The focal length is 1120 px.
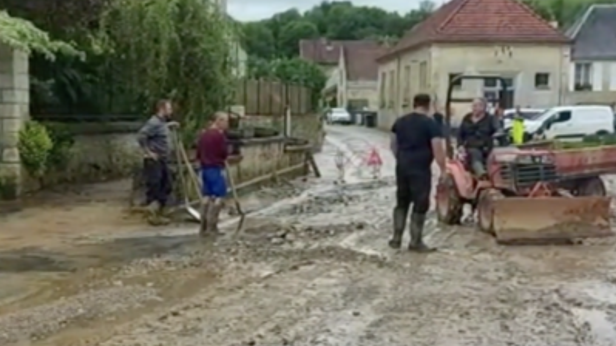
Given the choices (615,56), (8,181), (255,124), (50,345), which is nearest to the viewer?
(50,345)

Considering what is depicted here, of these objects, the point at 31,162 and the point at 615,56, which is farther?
the point at 615,56

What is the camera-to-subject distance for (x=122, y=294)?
1019 cm

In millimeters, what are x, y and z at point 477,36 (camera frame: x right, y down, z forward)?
(8347, -6727, 55692)

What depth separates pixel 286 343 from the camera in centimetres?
826

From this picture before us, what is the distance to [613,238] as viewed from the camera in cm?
1503

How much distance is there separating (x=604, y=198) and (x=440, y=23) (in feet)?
143

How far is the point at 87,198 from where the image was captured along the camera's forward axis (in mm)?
18903

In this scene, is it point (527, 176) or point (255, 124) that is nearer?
point (527, 176)

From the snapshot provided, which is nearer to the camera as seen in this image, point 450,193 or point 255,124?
point 450,193

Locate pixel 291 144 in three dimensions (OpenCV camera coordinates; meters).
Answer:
(-0.42, -0.71, 27.76)

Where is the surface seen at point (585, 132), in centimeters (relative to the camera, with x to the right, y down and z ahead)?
(1135, -166, 4640)

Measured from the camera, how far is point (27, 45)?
16501 mm

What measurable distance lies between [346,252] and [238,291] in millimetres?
2996

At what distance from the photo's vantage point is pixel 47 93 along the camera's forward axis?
22.7m

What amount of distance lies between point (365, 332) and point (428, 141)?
5.18 meters

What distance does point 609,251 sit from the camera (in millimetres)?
13929

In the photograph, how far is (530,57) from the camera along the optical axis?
2216 inches

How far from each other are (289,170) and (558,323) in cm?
1764

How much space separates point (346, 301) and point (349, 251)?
337cm

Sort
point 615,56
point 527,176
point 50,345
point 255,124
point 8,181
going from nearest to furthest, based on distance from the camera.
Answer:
point 50,345
point 527,176
point 8,181
point 255,124
point 615,56

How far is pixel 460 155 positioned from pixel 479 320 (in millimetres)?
7937

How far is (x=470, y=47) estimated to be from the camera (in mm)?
55817
